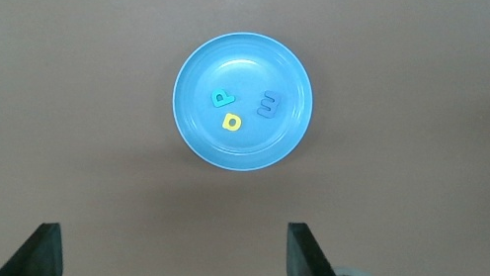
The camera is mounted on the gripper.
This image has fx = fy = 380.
From the fingertips, the distance to the blue plate at (241, 96) comes to 40.3 cm.
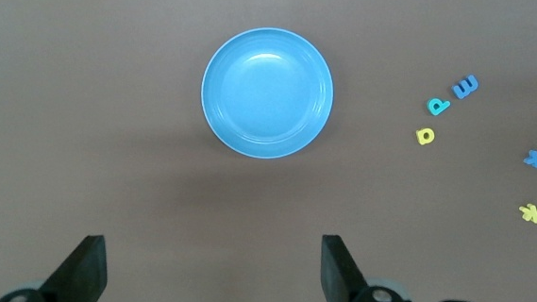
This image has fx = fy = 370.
From the fingertips, the distance to the blue plate at (267, 87) comes to 41.4 cm.
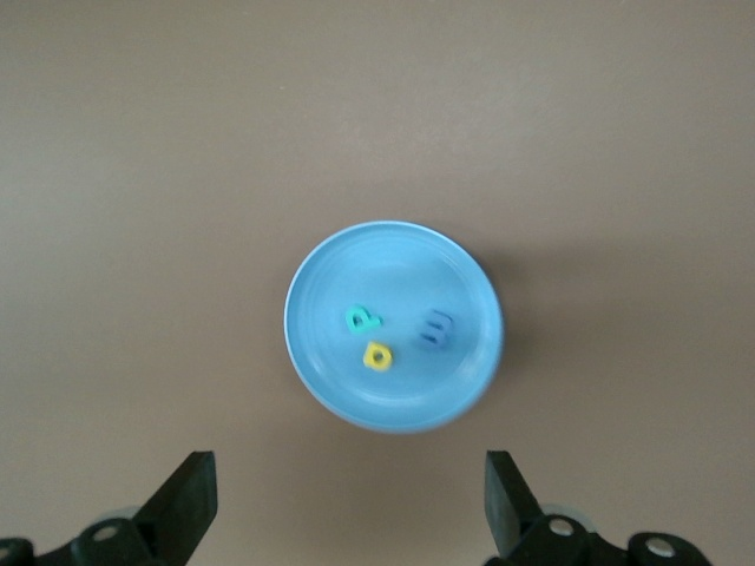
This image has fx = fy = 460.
From the fingertips, the distance to the blue plate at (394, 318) comes to 26.6 cm.
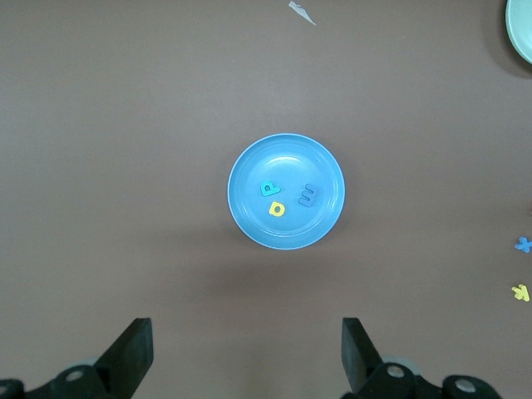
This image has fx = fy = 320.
From the fingertips, the distance to the blue plate at (285, 186) comes to 40.6 cm.
